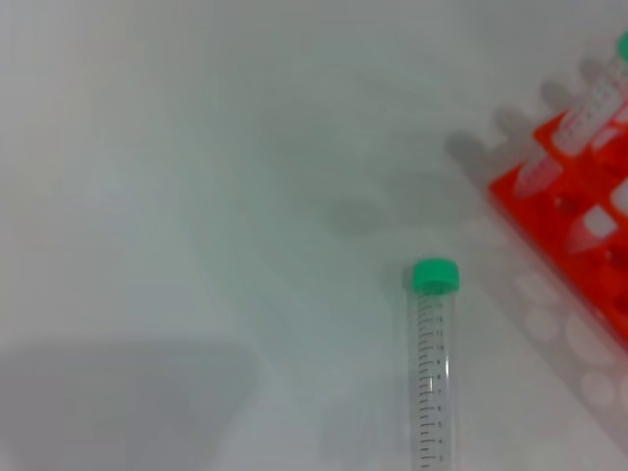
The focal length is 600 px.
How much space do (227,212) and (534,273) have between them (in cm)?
15.3

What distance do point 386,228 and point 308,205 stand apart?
4.0 centimetres

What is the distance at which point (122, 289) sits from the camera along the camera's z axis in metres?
0.26

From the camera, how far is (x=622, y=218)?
25.1cm

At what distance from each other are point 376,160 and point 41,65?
173mm

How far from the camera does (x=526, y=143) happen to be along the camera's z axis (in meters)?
0.33

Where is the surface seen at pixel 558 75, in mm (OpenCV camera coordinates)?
(149, -97, 358)

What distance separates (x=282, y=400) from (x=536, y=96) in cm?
22.9

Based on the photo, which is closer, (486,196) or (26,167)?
(26,167)

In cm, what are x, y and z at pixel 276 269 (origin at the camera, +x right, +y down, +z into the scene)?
(-1.4, 1.4, 27.3)

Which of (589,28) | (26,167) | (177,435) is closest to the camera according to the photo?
(177,435)

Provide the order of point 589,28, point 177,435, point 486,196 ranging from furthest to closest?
point 589,28
point 486,196
point 177,435

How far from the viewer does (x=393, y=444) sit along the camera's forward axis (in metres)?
0.25

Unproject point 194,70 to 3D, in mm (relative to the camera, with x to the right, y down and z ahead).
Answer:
(-59, -88, 314)

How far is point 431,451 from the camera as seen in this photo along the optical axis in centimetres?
24.7

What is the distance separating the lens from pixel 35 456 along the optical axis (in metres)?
0.22

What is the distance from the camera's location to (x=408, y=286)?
0.921ft

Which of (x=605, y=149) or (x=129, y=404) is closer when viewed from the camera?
(x=129, y=404)

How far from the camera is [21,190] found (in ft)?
0.88

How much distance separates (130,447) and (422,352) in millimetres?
128

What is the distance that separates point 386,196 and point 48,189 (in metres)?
0.16

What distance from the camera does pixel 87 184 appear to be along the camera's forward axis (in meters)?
0.28

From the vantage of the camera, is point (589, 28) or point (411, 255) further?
point (589, 28)
